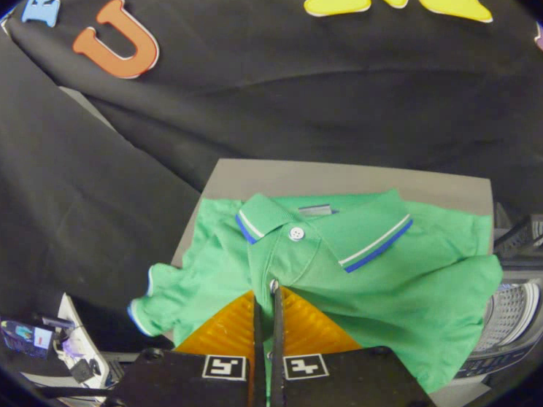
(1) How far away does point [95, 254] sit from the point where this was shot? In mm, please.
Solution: 676 millimeters
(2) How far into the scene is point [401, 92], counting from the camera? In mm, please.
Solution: 464 millimeters
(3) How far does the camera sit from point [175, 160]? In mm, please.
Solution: 1066 millimeters
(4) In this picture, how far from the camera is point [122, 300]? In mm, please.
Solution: 732 millimeters
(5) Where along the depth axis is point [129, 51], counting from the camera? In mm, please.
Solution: 427 millimeters
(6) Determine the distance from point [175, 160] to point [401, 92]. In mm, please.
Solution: 1003 millimeters
